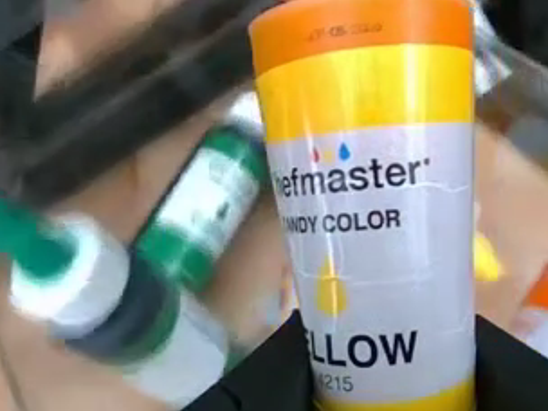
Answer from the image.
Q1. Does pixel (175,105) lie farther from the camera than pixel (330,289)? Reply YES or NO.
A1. YES

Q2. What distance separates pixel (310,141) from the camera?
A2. 7.2 cm

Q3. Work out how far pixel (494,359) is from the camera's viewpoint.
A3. 8.1 cm

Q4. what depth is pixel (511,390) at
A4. 7.3 cm

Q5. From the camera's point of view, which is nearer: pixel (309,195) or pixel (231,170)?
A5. pixel (309,195)

